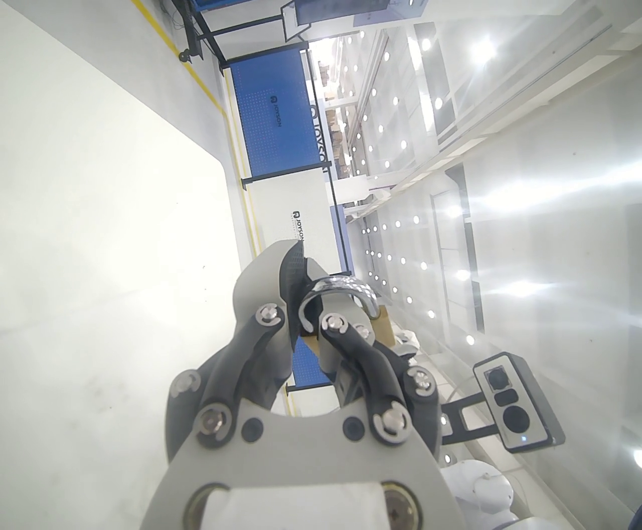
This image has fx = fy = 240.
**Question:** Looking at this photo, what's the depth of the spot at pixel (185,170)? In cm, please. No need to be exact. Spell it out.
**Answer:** forty-six centimetres

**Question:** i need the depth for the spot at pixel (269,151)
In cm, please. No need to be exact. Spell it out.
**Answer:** two hundred eighty-six centimetres

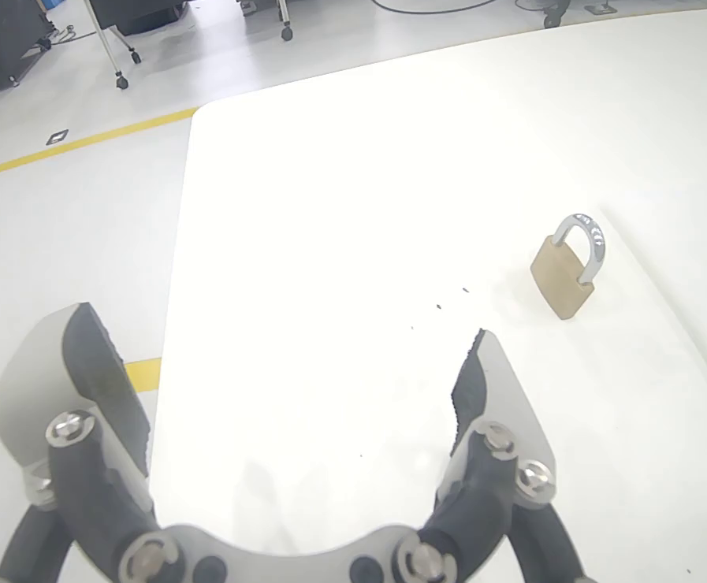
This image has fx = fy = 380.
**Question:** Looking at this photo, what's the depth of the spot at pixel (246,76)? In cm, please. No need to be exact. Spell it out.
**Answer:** two hundred centimetres

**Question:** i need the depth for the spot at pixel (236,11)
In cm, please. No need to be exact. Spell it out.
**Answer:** two hundred sixty-seven centimetres

